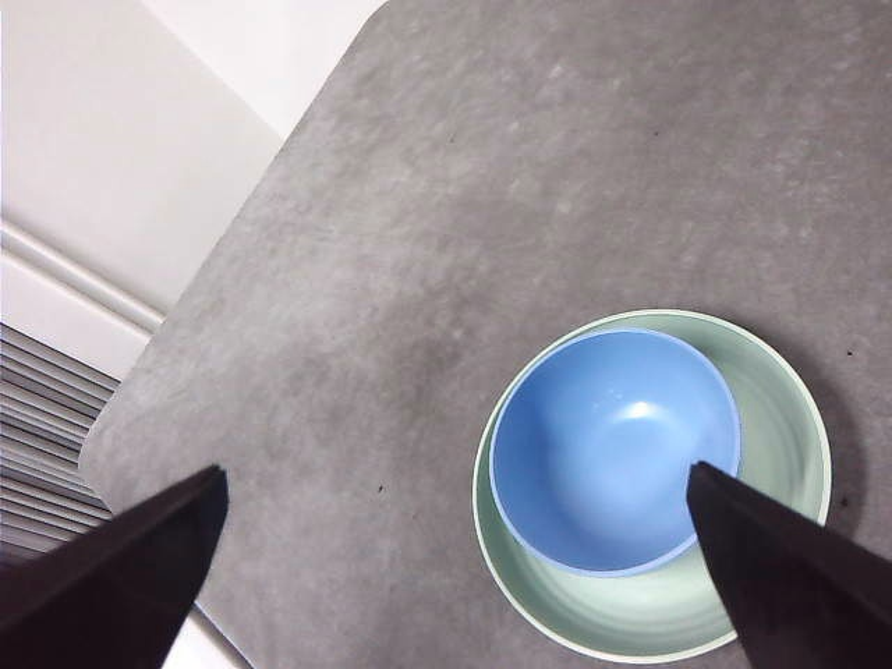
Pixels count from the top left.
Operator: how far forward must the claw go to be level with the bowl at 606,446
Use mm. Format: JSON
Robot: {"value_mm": 234}
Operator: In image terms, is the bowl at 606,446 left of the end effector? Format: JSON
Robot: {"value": false}
